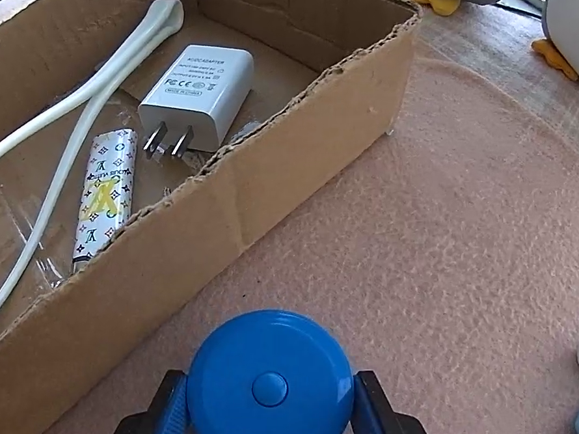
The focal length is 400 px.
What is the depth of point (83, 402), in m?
0.133
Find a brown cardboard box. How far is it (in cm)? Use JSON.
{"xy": [330, 40], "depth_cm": 16.6}
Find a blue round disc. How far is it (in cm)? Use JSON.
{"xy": [268, 381], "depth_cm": 10.8}
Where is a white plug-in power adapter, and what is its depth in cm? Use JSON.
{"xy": [192, 105], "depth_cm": 14.3}
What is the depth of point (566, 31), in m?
0.179
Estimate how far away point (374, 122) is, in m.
0.149
